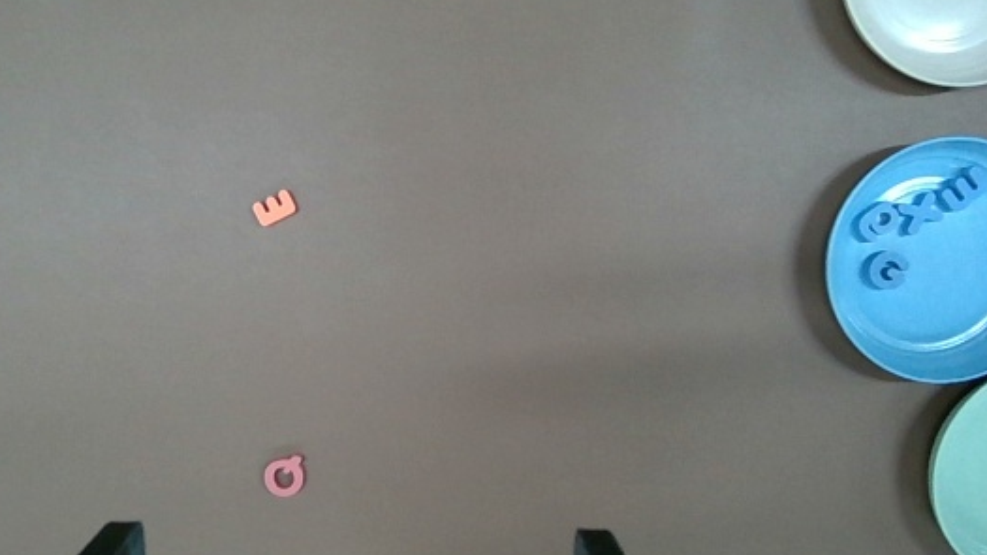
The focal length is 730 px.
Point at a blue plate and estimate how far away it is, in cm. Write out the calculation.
Location: (916, 234)
Endpoints: (914, 145), (914, 379)
Size in the image = 379 − 145 = 234 px
True size ≈ 18.9 cm
Distance = focal length × true size / size in the image = 730 × 18.9 / 234 = 59.0 cm
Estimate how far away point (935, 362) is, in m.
0.60
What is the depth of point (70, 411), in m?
0.61
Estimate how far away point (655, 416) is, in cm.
61.6
